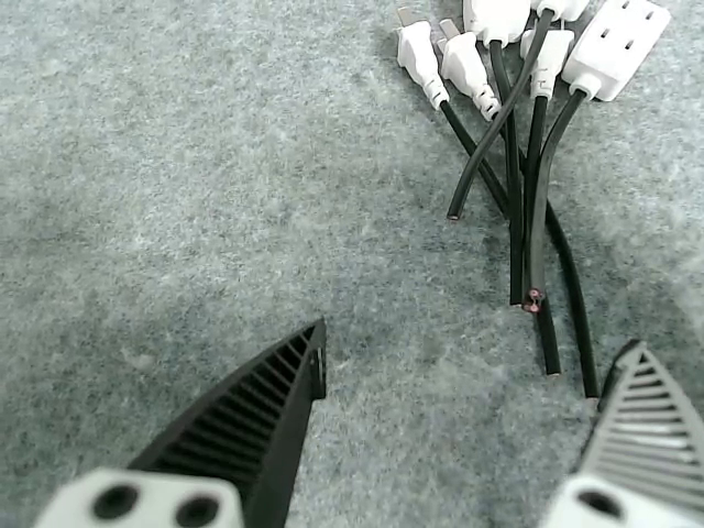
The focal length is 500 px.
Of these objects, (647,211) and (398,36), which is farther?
(398,36)

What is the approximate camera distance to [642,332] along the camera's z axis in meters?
0.191

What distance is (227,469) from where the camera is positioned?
82 millimetres

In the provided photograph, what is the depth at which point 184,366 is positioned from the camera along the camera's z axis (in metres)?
0.186

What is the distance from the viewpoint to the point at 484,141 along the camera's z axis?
20.7cm

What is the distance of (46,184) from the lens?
0.718ft

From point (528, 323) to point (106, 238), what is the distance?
17.5cm

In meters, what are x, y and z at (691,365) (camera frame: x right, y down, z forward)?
(0.127, 0.037, 0.186)

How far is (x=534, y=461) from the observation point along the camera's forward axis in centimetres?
17.5

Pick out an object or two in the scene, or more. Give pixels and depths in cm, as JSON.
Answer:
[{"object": "socket block", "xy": [616, 45], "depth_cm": 21.9}]

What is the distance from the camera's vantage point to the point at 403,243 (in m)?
0.206

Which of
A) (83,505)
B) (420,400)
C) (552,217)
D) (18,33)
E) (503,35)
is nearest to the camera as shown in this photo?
(83,505)

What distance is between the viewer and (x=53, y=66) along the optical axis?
24.5cm

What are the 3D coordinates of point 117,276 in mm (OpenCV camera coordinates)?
(-95, 4, 202)

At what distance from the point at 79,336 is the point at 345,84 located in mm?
160

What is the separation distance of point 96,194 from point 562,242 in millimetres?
198

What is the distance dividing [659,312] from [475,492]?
99mm

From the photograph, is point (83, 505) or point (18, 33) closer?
point (83, 505)
